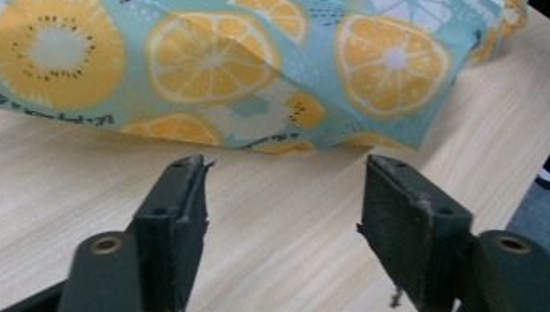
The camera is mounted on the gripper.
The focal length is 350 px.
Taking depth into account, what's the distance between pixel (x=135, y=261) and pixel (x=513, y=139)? About 32cm.
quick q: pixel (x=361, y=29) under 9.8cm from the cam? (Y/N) N.
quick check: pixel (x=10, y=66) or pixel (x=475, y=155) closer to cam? Pixel (x=10, y=66).
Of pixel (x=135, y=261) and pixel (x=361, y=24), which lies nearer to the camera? Pixel (x=135, y=261).
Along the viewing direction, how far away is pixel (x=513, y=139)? About 29cm.
